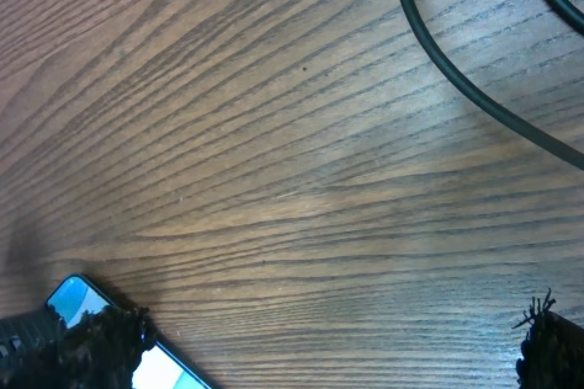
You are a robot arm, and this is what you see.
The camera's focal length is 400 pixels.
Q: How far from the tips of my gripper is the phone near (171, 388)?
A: 8.2 in
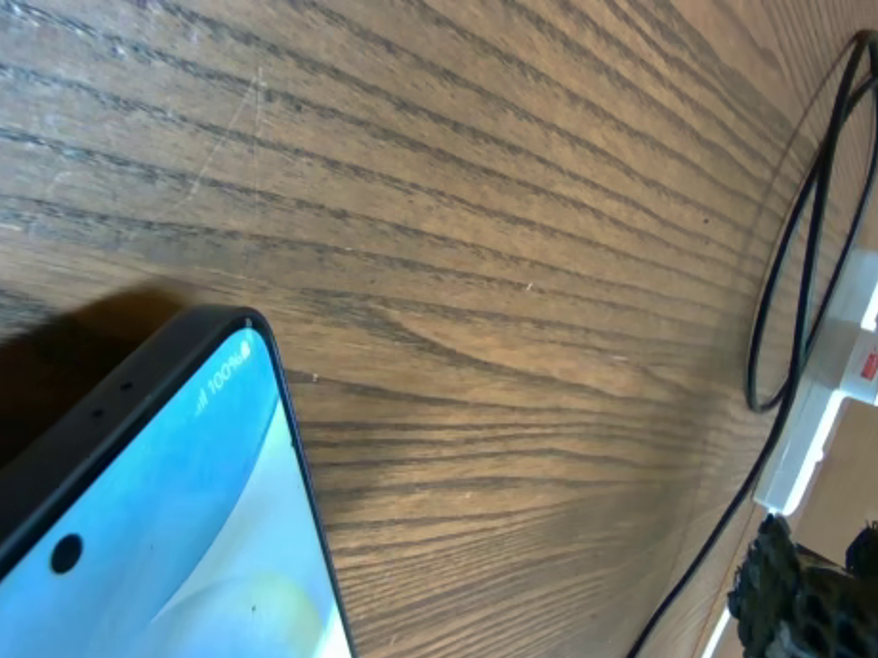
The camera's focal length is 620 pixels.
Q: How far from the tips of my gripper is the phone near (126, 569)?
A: 1.8 in
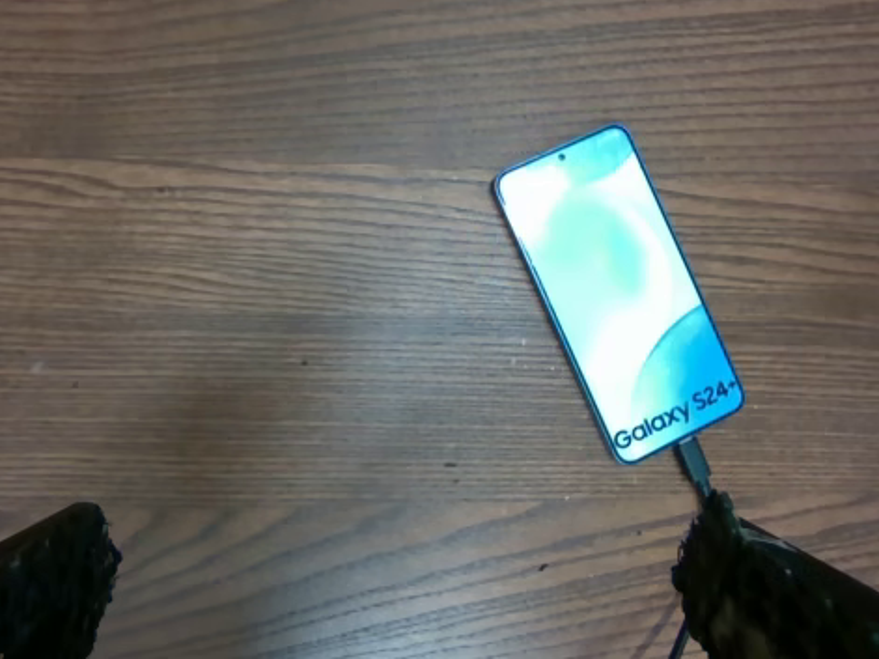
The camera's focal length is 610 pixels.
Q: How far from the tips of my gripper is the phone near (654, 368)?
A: 9.4 in
